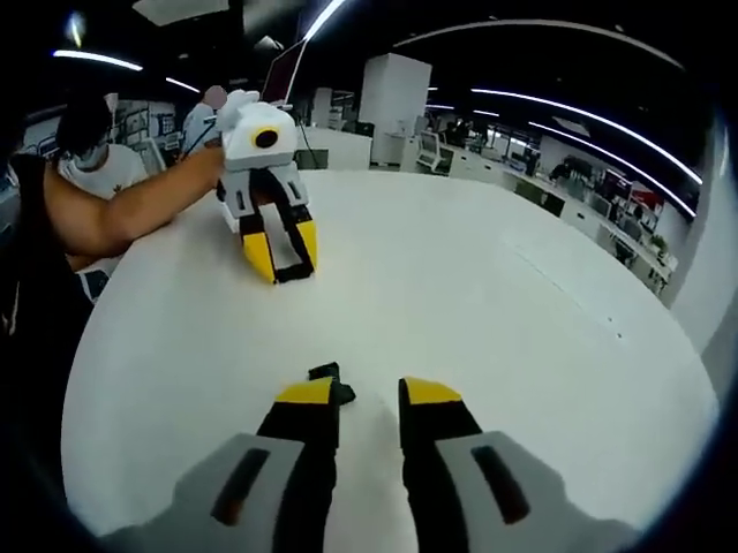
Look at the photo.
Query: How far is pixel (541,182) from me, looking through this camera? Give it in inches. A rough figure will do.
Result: Roughly 90 in.
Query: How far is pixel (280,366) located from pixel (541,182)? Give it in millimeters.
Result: Roughly 3300 mm in a straight line.
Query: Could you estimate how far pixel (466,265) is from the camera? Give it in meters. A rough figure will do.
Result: Its depth is about 0.28 m.
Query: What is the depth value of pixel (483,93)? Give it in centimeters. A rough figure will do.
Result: Looks like 405 cm.
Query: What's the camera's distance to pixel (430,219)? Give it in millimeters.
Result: 394 mm.
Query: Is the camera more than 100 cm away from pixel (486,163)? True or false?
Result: True.
